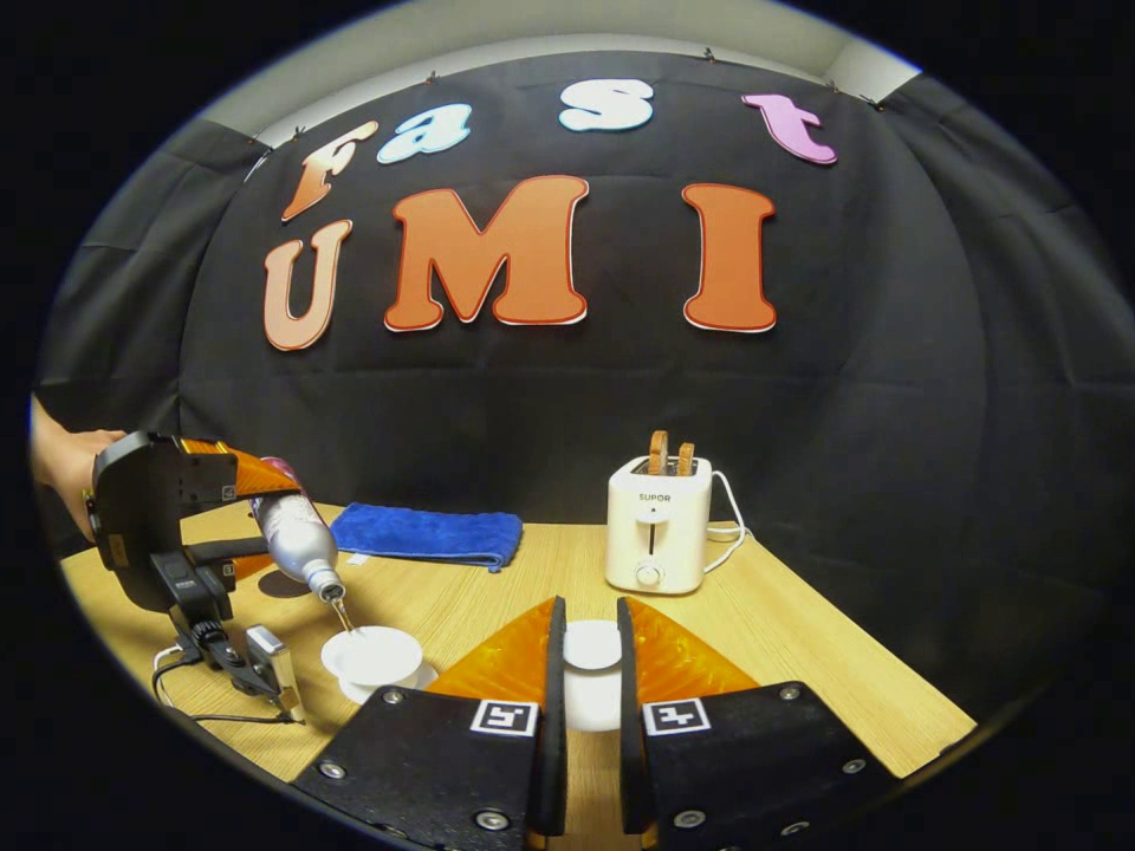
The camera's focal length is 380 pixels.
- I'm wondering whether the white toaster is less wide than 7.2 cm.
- no
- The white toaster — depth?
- 41.0 cm
